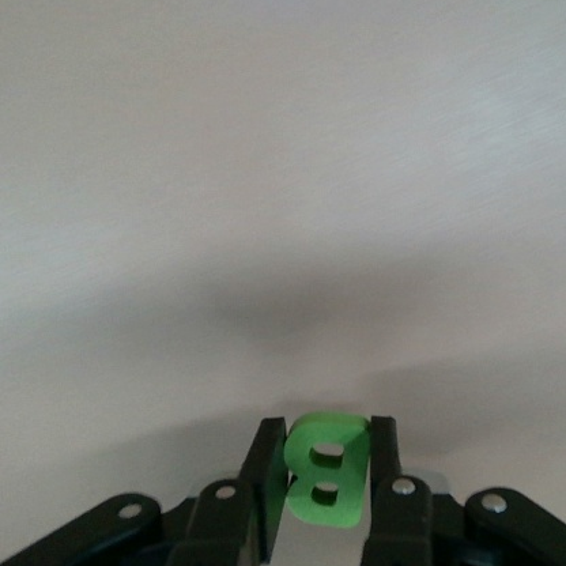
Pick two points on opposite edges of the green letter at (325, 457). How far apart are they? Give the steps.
Physical span ≈ 3.1 cm
Edge pixels: (317, 524), (331, 412)
Span in pixels = √((331 − 317)² + (524 − 412)²) = 113 px
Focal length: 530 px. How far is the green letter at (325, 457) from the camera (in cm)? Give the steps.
Distance from the camera = focal length × physical span / span in pixels = 530 × 3.1 / 113 = 14.5 cm
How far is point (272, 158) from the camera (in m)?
0.186
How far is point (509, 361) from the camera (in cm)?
18.6
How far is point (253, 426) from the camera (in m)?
0.195
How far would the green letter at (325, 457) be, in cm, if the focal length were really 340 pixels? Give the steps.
Distance from the camera = focal length × physical span / span in pixels = 340 × 3.1 / 113 = 9.3 cm
